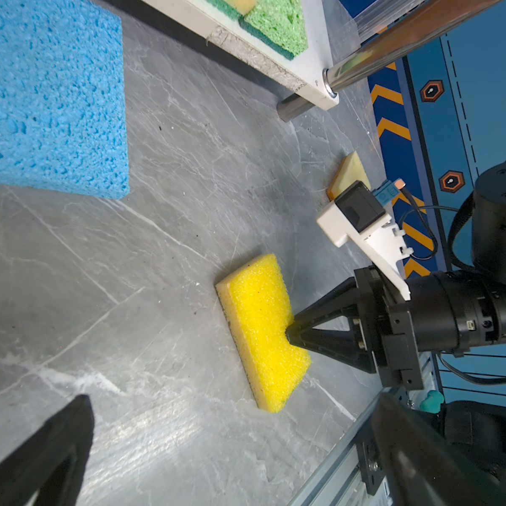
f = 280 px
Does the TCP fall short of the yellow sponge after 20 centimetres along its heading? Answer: No.
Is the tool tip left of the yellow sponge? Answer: Yes.
